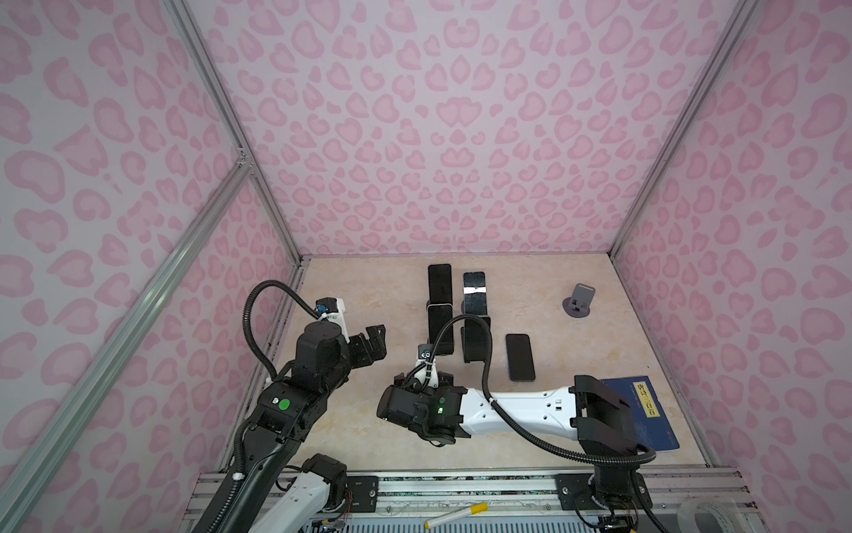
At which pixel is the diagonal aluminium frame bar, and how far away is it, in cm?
(240, 169), 89.2 cm
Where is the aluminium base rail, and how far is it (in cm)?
(434, 495), 76.0 cm
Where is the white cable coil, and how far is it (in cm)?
(727, 510), 69.0 cm
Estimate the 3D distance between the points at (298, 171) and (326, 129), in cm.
16.7
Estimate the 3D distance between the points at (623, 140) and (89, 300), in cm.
124.7
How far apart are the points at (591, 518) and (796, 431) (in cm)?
44.3
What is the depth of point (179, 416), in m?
0.718
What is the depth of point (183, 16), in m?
0.691
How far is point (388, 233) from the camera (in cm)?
118.9
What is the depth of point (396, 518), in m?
0.723
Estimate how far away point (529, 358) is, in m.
0.954
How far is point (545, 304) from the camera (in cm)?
109.2
